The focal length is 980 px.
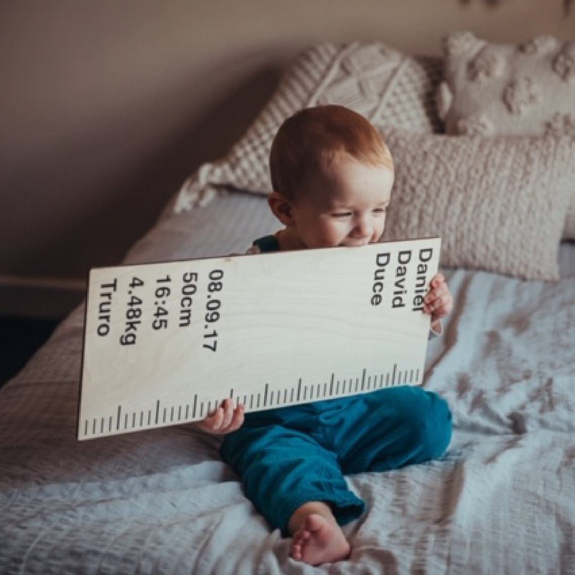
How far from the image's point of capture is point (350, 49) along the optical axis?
236 cm

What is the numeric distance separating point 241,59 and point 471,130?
0.74 metres

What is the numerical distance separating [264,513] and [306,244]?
366 mm

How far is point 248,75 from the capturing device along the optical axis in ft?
8.67

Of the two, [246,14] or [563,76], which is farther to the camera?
[246,14]

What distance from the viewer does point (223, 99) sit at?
2.68 meters

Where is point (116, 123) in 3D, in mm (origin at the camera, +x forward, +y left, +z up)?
(2730, 475, 456)

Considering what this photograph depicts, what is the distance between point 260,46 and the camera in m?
2.61

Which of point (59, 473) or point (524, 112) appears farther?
point (524, 112)

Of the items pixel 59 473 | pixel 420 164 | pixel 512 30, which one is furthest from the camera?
pixel 512 30

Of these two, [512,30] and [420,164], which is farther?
[512,30]

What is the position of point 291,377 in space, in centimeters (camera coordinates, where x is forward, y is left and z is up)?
(123, 0, -11)

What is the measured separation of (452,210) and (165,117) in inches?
41.2

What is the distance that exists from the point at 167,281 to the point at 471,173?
3.44 feet

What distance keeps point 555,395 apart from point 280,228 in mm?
774

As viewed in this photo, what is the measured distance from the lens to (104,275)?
105cm

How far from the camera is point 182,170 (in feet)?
9.05

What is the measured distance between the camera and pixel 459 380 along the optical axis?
62.1 inches

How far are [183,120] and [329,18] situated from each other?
49cm

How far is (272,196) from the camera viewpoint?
4.41 feet

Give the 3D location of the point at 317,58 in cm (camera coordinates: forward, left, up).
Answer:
(235, -7, 55)

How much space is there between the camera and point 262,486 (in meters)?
1.21

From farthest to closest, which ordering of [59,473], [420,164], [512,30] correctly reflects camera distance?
[512,30], [420,164], [59,473]
